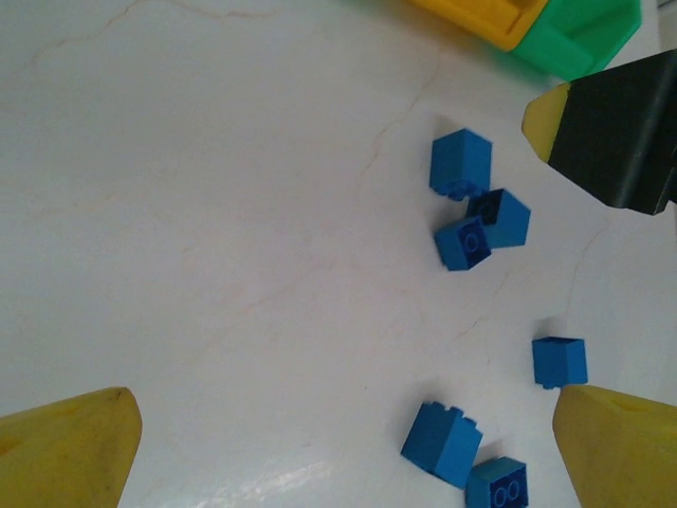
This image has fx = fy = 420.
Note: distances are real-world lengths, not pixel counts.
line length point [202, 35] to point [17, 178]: 117 mm
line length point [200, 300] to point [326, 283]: 77 mm
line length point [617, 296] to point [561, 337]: 130 mm
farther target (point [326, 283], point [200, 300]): point [326, 283]
